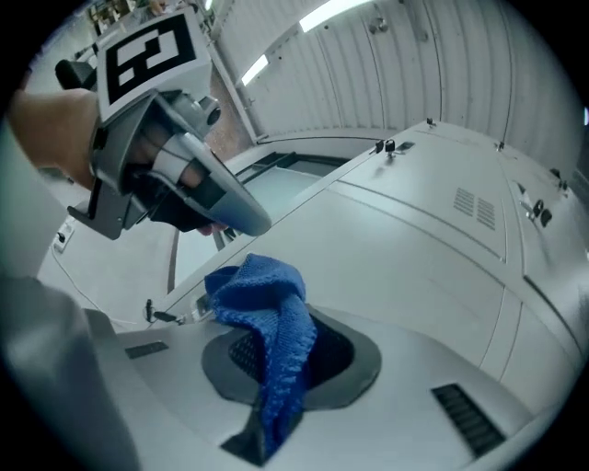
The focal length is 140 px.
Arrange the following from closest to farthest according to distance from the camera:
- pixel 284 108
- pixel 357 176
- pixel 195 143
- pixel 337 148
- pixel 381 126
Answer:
1. pixel 195 143
2. pixel 357 176
3. pixel 381 126
4. pixel 337 148
5. pixel 284 108

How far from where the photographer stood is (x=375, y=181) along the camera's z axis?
0.193 meters

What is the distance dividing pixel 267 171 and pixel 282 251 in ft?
10.043

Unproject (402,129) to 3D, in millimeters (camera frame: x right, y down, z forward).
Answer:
(1367, -1347, 1250)

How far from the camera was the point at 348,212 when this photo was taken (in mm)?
168

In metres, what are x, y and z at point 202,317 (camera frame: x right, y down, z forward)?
(-0.106, 0.095, 0.127)

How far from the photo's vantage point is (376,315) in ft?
0.286

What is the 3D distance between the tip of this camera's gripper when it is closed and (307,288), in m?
0.023

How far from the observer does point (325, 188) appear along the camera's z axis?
0.220 meters

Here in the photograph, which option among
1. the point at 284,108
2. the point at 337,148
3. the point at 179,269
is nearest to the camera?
the point at 179,269

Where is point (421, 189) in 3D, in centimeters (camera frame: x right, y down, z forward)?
(17.8, -6.3, 15.2)

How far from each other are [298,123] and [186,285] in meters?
3.427

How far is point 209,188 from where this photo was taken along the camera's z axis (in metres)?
0.078

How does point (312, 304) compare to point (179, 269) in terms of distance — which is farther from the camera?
point (179, 269)

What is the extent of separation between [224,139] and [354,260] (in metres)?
4.832

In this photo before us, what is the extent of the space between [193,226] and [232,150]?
4717 millimetres

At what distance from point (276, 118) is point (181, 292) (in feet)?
13.155

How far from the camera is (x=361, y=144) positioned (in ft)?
5.293

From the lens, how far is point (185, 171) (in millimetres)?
68

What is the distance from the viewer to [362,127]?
5.493ft

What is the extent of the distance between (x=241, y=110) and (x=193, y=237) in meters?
4.033

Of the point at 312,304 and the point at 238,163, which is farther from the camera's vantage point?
the point at 238,163

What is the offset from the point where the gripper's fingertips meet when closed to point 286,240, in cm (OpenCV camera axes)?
(-0.4, -4.6, 6.1)

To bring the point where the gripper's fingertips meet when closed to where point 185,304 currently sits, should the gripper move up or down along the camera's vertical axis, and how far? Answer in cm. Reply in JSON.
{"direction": "down", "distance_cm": 4.0}

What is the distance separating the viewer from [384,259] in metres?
0.114

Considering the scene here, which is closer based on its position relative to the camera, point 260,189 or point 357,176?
point 357,176

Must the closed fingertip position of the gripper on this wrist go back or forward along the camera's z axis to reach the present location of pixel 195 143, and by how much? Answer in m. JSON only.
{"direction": "back", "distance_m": 0.044}
